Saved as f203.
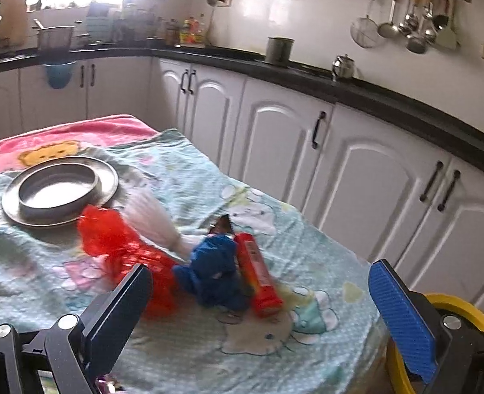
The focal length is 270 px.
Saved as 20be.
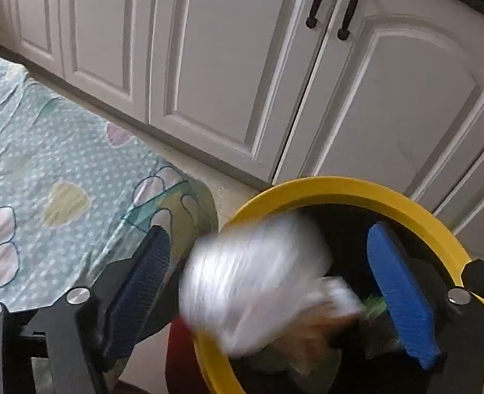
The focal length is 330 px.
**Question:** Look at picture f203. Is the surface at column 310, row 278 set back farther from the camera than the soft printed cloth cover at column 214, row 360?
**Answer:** Yes

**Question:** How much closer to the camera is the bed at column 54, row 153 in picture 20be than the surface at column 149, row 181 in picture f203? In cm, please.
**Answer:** 20.1 centimetres

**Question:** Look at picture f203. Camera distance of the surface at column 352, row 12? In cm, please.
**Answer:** 105.0 centimetres

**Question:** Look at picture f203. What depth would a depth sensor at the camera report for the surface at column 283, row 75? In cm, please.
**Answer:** 85.2 centimetres

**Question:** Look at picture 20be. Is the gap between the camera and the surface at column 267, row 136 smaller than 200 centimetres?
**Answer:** Yes

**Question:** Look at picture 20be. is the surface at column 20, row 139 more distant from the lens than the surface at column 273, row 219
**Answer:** No

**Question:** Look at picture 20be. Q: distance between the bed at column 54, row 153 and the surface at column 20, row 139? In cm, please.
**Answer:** 3.7 centimetres

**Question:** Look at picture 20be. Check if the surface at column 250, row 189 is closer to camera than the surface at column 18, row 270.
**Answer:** No

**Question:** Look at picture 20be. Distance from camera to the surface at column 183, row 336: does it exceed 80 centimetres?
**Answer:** No

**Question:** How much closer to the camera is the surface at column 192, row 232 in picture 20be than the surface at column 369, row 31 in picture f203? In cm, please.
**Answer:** 78.6 centimetres

